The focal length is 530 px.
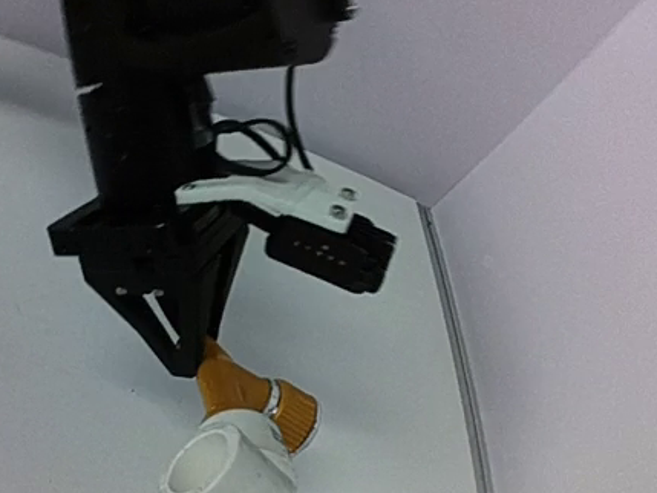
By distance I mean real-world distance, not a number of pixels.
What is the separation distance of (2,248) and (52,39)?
0.323m

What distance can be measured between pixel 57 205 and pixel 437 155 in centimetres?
54.7

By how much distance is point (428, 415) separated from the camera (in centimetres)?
55.3

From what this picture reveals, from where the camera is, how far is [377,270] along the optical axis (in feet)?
0.733

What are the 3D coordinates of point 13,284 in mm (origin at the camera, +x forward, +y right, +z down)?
(373, -254, 28)

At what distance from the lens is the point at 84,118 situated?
215mm

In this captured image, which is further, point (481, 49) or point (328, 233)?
point (481, 49)

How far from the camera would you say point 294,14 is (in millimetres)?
173

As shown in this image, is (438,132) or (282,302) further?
(438,132)

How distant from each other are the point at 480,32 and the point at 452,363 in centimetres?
42.0

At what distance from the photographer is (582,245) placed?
587 mm

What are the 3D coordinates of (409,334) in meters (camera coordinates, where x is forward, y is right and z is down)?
(0.615, 0.097, 0.103)

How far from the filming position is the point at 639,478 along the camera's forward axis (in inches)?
16.67

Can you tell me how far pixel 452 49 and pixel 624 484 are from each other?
0.545 meters

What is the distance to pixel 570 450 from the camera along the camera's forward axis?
19.86 inches

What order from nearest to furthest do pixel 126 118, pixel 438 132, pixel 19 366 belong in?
1. pixel 126 118
2. pixel 19 366
3. pixel 438 132

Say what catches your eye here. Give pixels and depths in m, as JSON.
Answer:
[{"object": "white pipe fitting", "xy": [225, 486], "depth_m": 0.157}]

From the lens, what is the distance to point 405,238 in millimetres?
732
